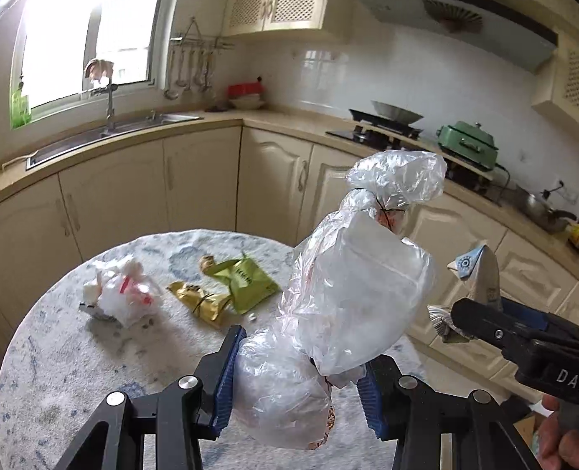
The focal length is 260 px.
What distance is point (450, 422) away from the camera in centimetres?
5.4

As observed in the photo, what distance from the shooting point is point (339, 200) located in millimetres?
1073

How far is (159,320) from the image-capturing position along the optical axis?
0.289m

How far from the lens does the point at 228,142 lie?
3.821ft

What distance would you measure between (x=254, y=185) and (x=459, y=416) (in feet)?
4.325

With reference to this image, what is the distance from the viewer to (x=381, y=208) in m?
0.114

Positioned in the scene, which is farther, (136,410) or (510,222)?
(510,222)

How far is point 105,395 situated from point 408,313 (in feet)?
0.947

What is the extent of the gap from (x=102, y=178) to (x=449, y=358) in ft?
5.205

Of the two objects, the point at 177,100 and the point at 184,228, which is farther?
the point at 177,100

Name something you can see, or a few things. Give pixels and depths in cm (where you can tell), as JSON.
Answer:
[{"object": "sink", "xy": [128, 126], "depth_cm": 107.1}, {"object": "gold wrapper", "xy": [199, 302], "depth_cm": 29.2}, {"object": "knotted clear plastic bag", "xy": [337, 304]}, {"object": "round marble-pattern table", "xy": [65, 375]}, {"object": "cream cabinets", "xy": [199, 179], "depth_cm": 111.9}, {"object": "green snack packet", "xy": [245, 281], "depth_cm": 32.9}]

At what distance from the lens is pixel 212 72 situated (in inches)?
58.46

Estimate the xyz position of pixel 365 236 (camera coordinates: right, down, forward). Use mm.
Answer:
(24, 0, 83)

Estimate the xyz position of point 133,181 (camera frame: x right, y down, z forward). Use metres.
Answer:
(-0.569, -0.211, 0.852)

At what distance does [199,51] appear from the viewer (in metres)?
1.331

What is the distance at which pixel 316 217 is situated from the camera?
1168 mm

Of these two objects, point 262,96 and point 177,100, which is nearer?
point 177,100

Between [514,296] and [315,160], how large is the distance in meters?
0.958
